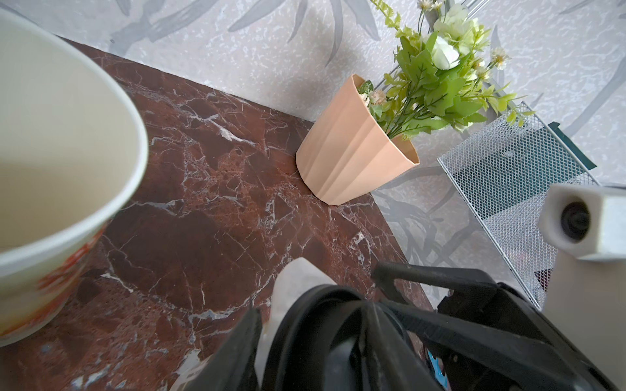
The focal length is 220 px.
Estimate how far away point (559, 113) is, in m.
0.478
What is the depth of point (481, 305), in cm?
15.4
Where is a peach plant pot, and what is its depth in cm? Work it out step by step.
Location: (349, 159)
Opposite edges: (321, 114), (376, 187)
Span in pixels = sqrt((376 - 321)^2 + (187 - 114)^2) = 91 px
Real span: about 16.6 cm
Depth = focal length * real span / span in pixels = 220 * 16.6 / 91 = 40.1 cm
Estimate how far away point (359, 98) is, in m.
0.339
